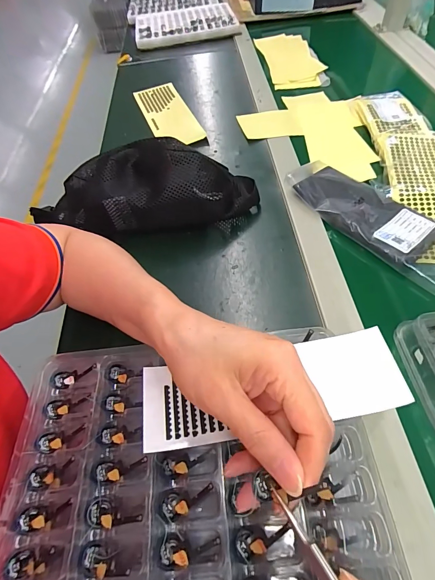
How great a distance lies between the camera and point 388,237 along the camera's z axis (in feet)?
1.319

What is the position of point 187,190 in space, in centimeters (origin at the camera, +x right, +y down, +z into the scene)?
(-3.8, -12.6, 40.5)

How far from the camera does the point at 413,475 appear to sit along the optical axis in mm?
275

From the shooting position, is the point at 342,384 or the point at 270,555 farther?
the point at 342,384

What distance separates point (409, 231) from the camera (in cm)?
41.2

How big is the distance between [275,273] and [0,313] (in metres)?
0.287

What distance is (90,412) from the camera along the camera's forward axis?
0.273 m

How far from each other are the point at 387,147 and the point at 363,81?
481mm

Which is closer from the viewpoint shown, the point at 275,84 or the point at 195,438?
the point at 195,438

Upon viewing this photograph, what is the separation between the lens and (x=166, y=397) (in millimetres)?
257

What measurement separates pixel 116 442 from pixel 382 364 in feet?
0.688

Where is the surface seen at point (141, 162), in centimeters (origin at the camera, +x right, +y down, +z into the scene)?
(-10.1, -16.9, 42.7)

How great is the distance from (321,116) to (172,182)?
367 mm

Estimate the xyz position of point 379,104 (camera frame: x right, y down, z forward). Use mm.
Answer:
(289, -330, 561)

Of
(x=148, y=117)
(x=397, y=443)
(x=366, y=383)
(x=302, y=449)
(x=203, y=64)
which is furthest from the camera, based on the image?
(x=203, y=64)

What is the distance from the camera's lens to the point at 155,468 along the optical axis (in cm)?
24.5

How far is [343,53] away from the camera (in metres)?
0.842

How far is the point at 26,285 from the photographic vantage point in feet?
0.951

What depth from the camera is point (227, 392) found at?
0.188 metres

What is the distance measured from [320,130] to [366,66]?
1.389 ft

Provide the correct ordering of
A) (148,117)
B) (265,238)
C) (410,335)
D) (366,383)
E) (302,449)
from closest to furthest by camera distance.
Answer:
(302,449) → (366,383) → (410,335) → (265,238) → (148,117)

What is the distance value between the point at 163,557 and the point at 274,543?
7.1 cm

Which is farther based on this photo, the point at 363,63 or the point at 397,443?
the point at 363,63
